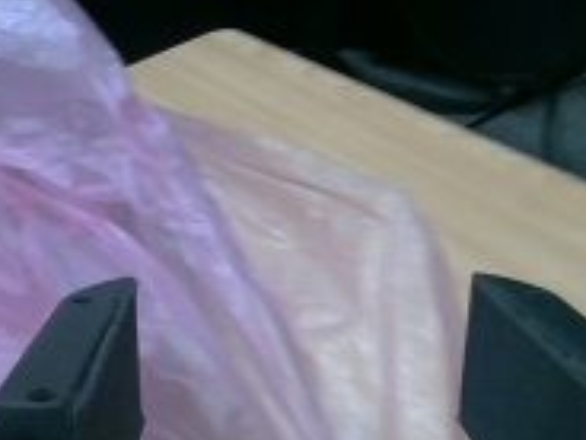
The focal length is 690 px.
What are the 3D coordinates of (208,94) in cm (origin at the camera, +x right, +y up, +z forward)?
(-8.1, 11.8, 66.1)

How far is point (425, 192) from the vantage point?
520mm

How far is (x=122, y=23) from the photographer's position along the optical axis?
60.85 inches

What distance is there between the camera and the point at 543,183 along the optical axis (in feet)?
1.712

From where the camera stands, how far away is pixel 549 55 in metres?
1.784

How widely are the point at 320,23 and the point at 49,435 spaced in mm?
1781

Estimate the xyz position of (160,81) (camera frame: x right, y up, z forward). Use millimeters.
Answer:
(-131, 135, 687)

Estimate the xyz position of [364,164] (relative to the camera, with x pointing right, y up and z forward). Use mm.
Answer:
(55, 43, 555)

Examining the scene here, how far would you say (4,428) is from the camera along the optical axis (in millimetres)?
68

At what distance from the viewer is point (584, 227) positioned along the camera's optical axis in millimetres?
481

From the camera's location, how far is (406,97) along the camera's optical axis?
1.889 m

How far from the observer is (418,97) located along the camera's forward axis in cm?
188.1

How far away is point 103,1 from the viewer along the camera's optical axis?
1.493 m
